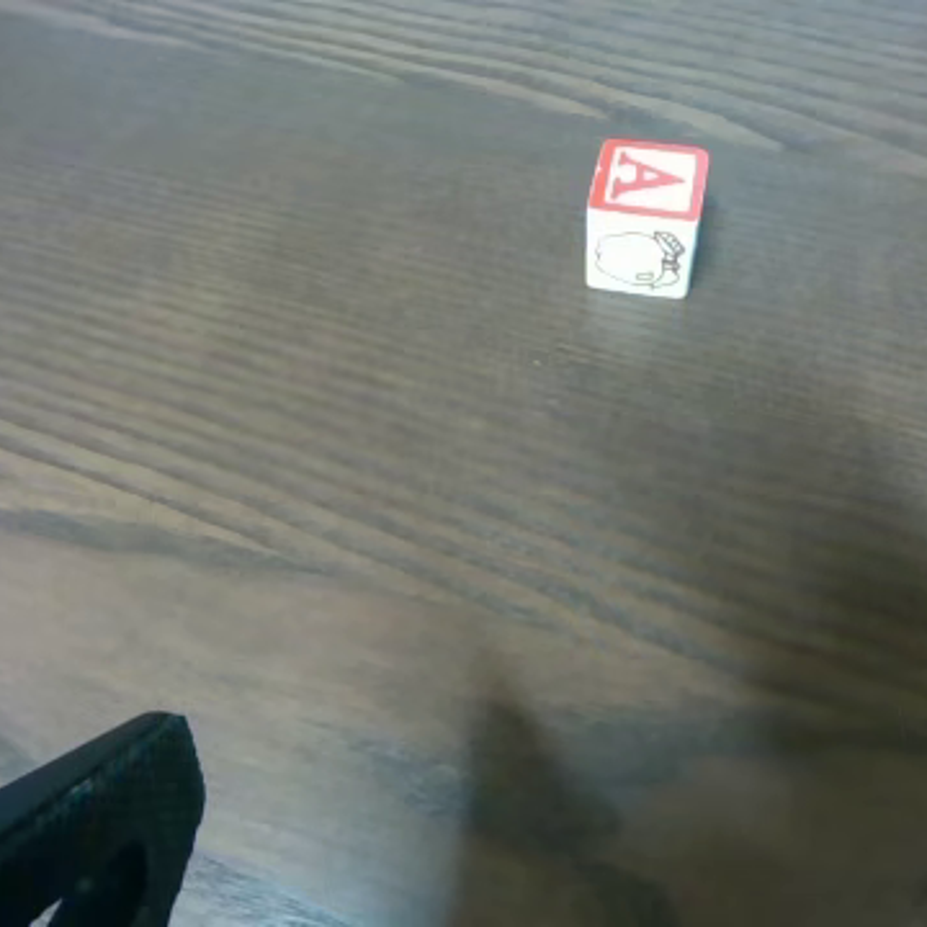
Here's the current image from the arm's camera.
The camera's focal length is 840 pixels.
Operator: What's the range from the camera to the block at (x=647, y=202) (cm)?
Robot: Roughly 22.4 centimetres from the viewpoint.
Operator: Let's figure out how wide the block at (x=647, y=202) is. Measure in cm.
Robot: Looks like 3.0 centimetres.
